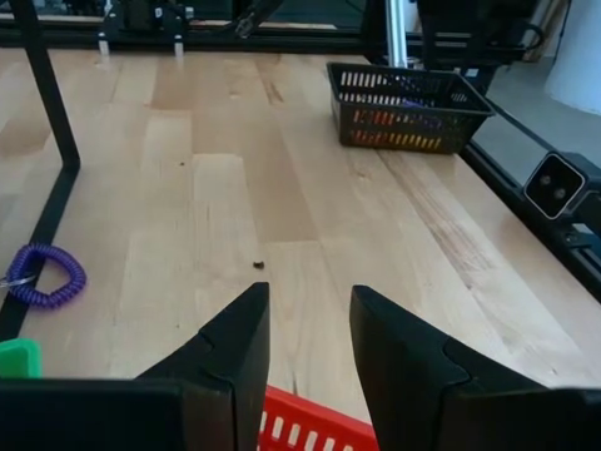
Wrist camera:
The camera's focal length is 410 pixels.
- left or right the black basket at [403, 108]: Right
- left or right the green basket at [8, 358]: Left
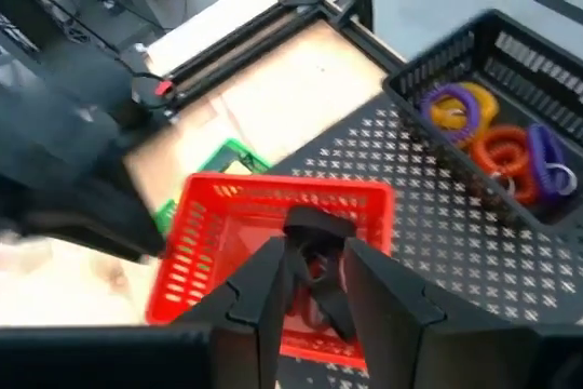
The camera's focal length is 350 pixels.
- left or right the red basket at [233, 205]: Left
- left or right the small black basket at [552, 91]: Right
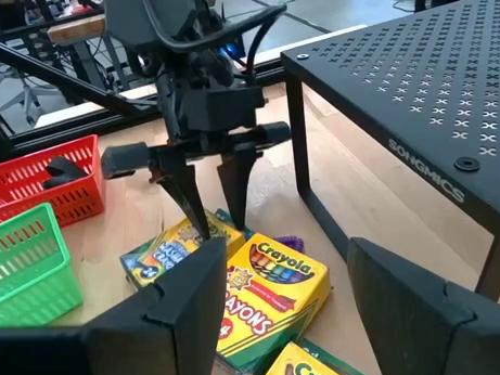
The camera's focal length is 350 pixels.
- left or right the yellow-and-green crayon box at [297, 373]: Right
